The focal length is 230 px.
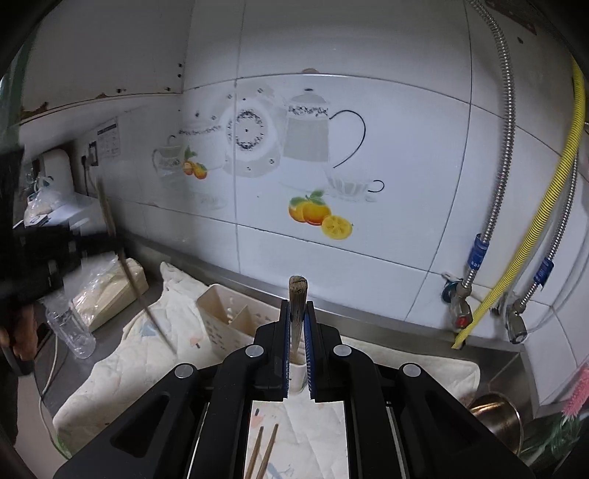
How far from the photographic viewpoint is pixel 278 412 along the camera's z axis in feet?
1.010

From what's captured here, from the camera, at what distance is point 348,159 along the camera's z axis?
274 mm

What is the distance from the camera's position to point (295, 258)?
382 mm

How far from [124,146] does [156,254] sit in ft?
0.995

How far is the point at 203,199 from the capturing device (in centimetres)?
39.6

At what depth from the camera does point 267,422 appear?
290mm

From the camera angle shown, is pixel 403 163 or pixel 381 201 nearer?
pixel 403 163

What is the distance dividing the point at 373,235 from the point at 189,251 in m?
0.395

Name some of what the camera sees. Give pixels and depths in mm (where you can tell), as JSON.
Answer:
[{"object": "yellow hose", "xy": [532, 238]}, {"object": "metal cup", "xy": [497, 416]}, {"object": "wooden handle", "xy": [297, 295]}, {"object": "pale quilted cloth", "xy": [147, 354], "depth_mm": 361}, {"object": "beige utensil holder", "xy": [236, 313], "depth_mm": 378}, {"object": "clear bottle", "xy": [72, 328]}]

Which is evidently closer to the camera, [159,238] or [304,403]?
[304,403]

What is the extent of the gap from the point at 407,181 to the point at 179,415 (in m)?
0.308

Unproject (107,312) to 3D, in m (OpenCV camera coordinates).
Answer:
(-0.466, 0.154, 0.408)

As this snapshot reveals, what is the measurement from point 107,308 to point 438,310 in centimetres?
71.7

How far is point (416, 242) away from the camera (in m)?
0.288

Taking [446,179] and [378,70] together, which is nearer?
[378,70]

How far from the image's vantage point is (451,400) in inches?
1.68

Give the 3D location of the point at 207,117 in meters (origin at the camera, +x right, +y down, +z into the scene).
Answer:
(-0.145, -0.222, 0.312)

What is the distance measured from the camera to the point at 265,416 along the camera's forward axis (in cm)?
29.9
